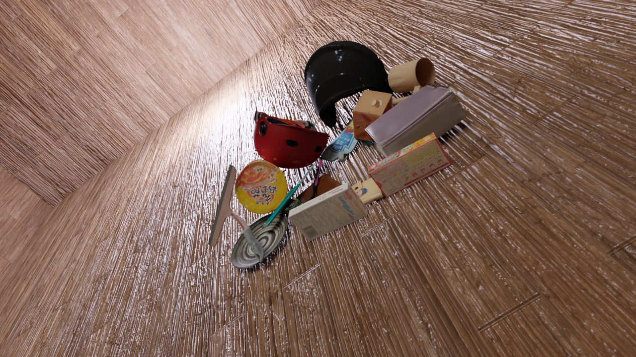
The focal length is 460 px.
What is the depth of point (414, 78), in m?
1.21
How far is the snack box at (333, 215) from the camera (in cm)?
100.0
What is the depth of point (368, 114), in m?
1.14
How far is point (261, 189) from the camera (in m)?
1.17
